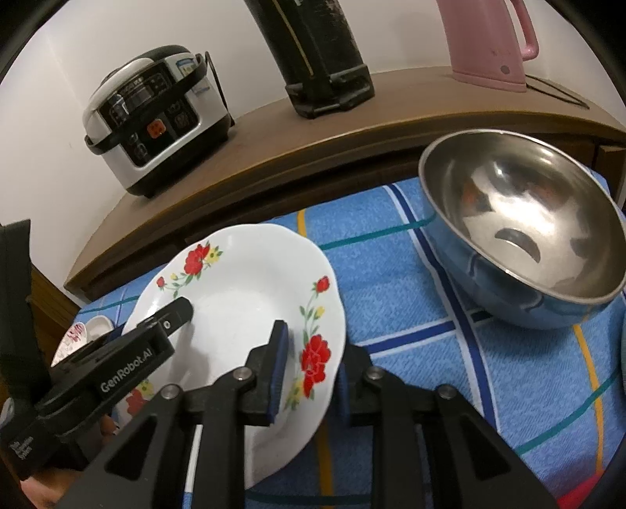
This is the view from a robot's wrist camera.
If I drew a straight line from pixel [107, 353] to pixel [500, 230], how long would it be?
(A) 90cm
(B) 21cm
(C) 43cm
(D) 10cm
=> B
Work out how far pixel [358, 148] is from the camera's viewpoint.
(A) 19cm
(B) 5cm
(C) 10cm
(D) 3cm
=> A
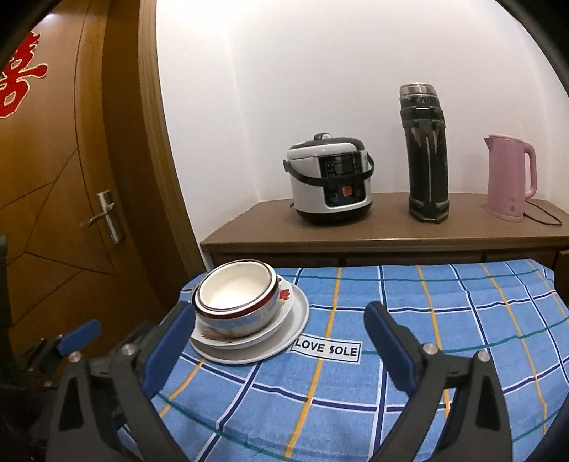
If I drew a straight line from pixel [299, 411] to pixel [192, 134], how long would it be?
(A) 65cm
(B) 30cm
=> A
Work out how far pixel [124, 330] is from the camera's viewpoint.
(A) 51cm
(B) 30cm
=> A
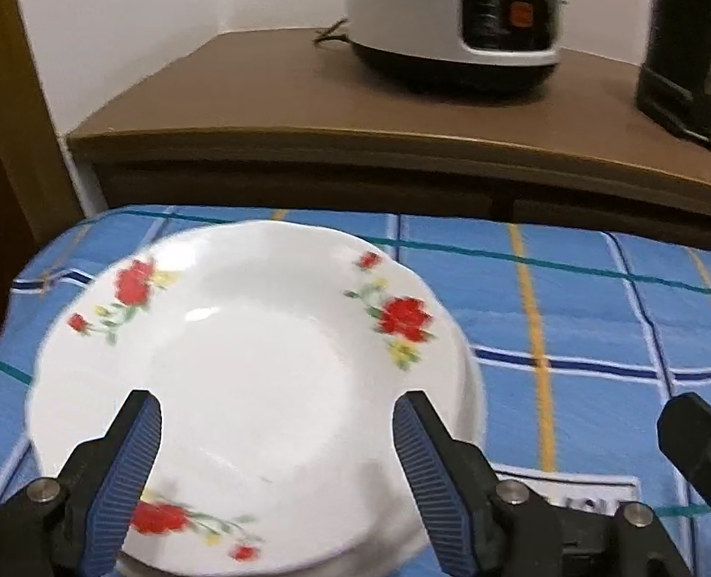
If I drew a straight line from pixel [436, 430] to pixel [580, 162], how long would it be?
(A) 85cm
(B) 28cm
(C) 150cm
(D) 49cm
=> B
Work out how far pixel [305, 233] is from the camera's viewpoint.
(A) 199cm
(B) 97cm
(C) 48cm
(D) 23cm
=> D
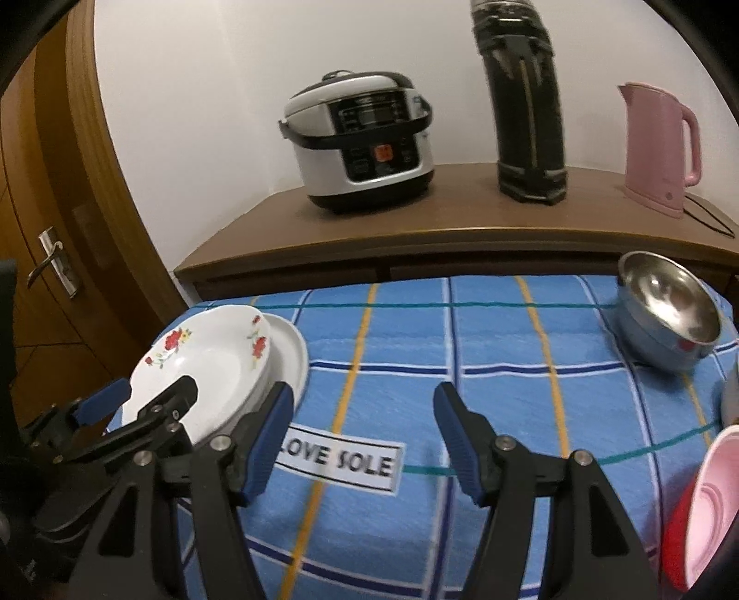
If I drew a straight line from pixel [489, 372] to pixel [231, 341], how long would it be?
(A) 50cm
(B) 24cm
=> B
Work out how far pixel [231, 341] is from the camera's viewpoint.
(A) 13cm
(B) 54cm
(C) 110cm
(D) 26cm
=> D
